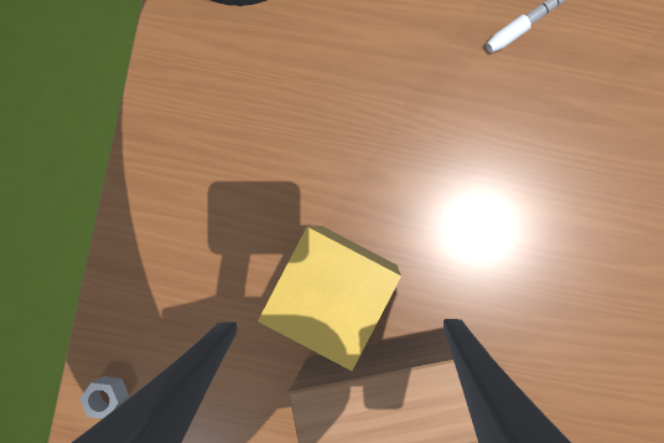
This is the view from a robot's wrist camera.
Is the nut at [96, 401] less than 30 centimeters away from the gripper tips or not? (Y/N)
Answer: Y
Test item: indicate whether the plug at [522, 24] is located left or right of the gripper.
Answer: Right, that's it.
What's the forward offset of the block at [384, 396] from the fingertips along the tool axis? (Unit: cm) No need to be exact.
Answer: The block at [384, 396] is 2 centimeters ahead.
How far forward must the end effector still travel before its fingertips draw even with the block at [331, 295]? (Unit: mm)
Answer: About 35 millimeters.
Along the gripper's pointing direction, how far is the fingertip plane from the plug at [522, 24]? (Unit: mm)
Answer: That'd be 106 millimeters.
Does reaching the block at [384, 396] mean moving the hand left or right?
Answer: right
